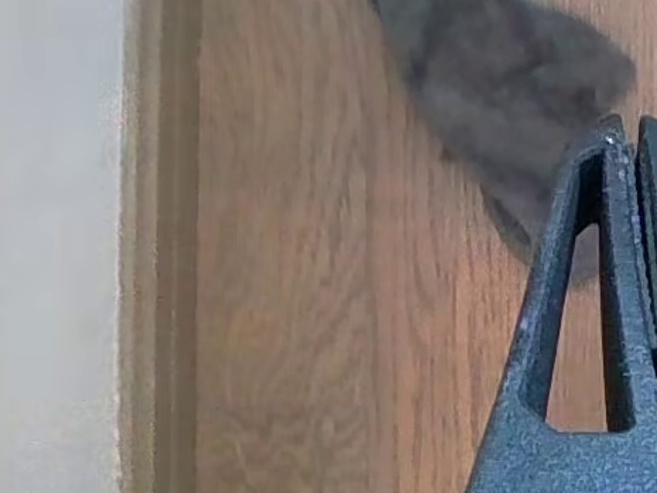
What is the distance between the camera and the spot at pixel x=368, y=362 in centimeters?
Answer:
The spot at pixel x=368, y=362 sits about 63.3 centimetres away.
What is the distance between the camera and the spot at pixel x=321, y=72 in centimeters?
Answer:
The spot at pixel x=321, y=72 sits about 63.8 centimetres away.
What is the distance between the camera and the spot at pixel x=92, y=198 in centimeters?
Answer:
The spot at pixel x=92, y=198 sits about 56.3 centimetres away.
